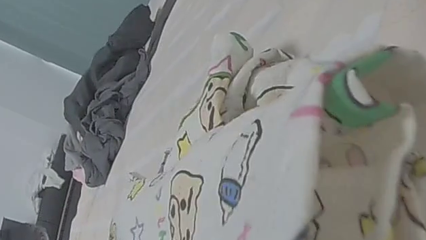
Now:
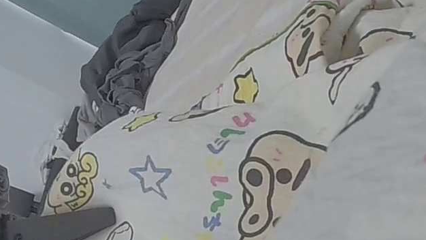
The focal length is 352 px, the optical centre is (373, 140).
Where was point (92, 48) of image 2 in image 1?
[74, 77]
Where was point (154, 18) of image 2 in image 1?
[128, 48]
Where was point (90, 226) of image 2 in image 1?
moved
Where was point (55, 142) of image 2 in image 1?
[44, 171]
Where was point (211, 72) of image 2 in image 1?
[177, 104]
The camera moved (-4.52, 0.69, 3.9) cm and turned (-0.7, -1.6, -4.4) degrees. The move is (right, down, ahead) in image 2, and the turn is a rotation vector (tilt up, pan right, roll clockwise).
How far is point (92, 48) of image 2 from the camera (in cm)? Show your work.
In image 1: (74, 77)
Lens distortion: too large to triangulate
Depth: about 205.9 cm
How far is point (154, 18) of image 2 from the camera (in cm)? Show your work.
In image 1: (128, 48)
Lens distortion: too large to triangulate
Depth: about 71.9 cm
